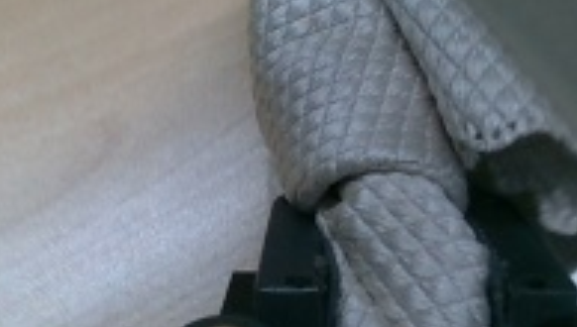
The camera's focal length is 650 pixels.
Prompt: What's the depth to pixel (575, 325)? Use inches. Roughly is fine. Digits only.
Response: 3

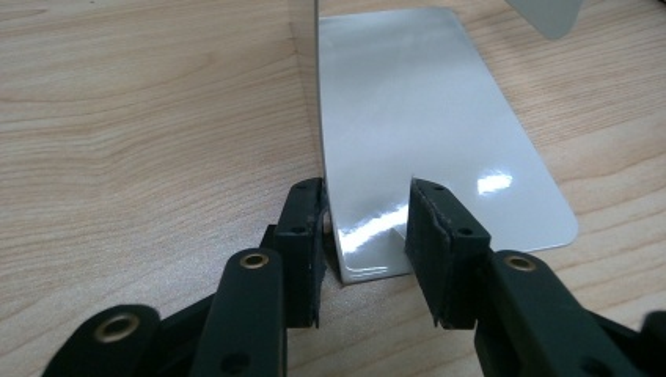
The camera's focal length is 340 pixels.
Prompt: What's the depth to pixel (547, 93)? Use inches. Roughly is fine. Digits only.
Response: 6

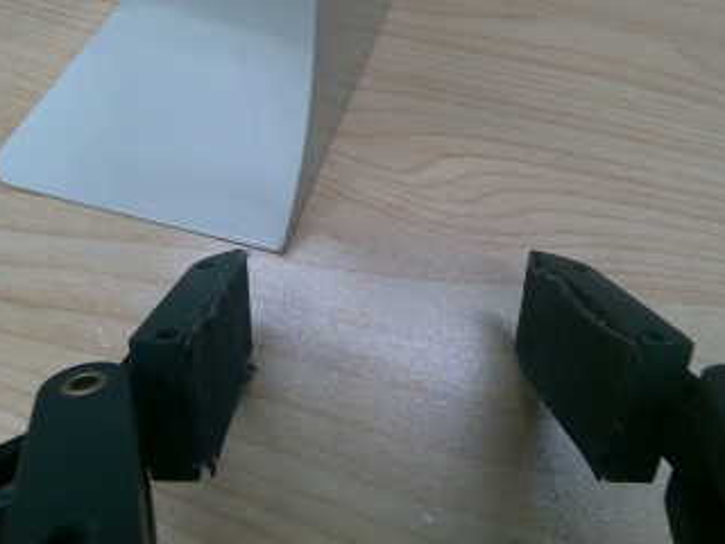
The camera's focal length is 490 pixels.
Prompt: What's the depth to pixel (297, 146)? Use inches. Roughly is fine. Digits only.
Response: 5

